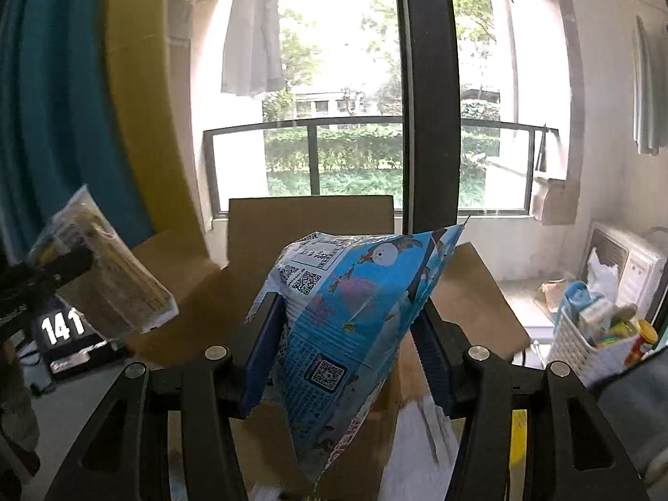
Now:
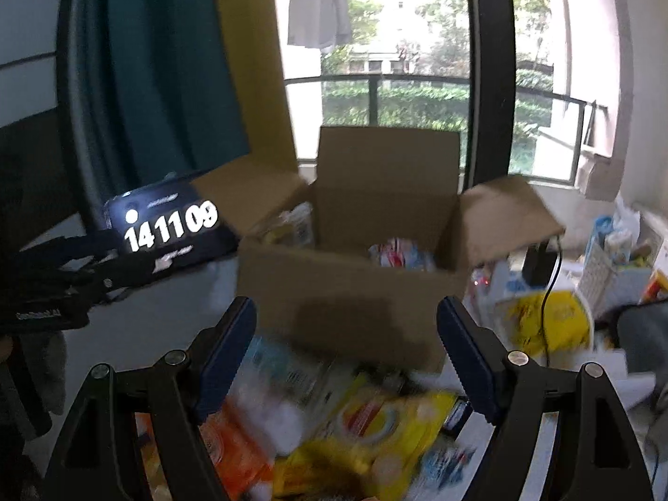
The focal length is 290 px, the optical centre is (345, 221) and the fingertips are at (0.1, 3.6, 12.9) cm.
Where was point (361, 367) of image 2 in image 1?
[285, 496]
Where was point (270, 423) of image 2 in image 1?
out of view
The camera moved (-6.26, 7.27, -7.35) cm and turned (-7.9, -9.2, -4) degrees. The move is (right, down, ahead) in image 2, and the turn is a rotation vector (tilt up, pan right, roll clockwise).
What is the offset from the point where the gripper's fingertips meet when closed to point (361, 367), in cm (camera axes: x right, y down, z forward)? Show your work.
Match in image 1: (285, 496)
Lens distortion: too large to triangulate
Depth by eye ≈ 30.7 cm
Right of the camera ≈ 1.9 cm
Down from the camera ≈ 17.0 cm
Offset = (right, down, depth) − fingertips = (1.9, 17.0, 30.7) − (0.1, 3.6, 12.9) = (1.8, 13.4, 17.8) cm
Would the fingertips close on that exact spot? no
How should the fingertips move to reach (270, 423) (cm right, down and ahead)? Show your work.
Match in image 1: out of view, so can't triangulate
Depth by eye ≈ 24.7 cm
Right of the camera ≈ -8.1 cm
Down from the camera ≈ 21.6 cm
Offset = (right, down, depth) − fingertips = (-8.1, 21.6, 24.7) − (0.1, 3.6, 12.9) = (-8.2, 18.0, 11.8) cm
Would the fingertips close on that exact spot? no
